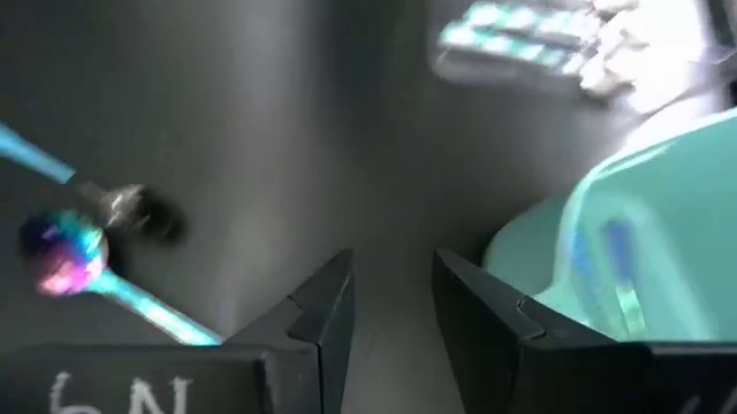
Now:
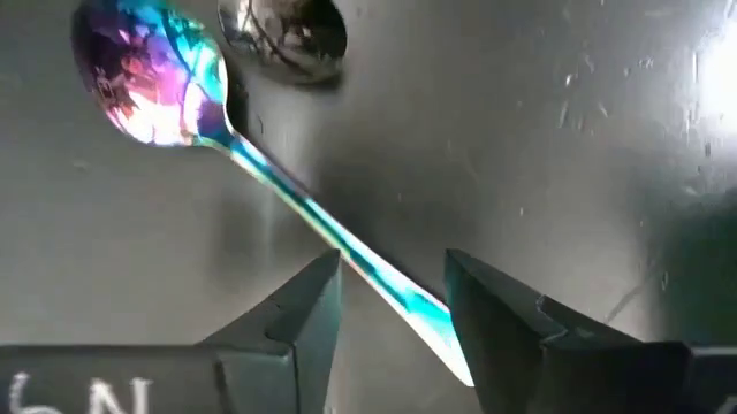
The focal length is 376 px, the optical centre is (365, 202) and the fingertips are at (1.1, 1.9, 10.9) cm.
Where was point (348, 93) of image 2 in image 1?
[191, 240]
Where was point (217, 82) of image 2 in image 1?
[106, 251]
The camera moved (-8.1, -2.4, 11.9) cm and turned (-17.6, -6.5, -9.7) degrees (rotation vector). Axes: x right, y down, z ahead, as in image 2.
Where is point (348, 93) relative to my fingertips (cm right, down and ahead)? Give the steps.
In image 1: (191, 240)
Lens distortion: small
Without the rotation = (191, 240) rotated by (17.6, 6.5, 9.7) degrees = (242, 98)
Shift in x = 242 − 348 = -106 px
Pixels from centre = 242 − 365 = -123 px
Depth = (focal length × move right − pixels from centre × move ahead) / shift = (376 × (-8.1) − (-123) × 11.9) / (-106) = (-3045.6 − (-1463.7)) / (-106) = -1581.9 / (-106) = 14.9 cm
Right of the camera = (x − centre x) × depth / focal length = (348 − 365) × 14.9 / 376 = -0.7 cm
Down from the camera = (y − centre y) × depth / focal length = (93 − 202) × 14.9 / 376 = -4.3 cm
From the fingertips = (right, down, depth) − fingertips = (-0.7, -4.3, 14.9) − (1.1, 1.9, 10.9) = (-1.8, -6.2, 4.0) cm
Would the fingertips close on that exact spot? no
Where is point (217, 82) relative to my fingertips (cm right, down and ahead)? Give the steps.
In image 1: (106, 251)
Lens distortion: too large to triangulate
Estimated depth ≈ 11.9 cm
Right of the camera ≈ -4.8 cm
Down from the camera ≈ -3.9 cm
From the fingertips = (right, down, depth) − fingertips = (-4.8, -3.9, 11.9) − (1.1, 1.9, 10.9) = (-5.9, -5.8, 1.0) cm
Would the fingertips close on that exact spot? no
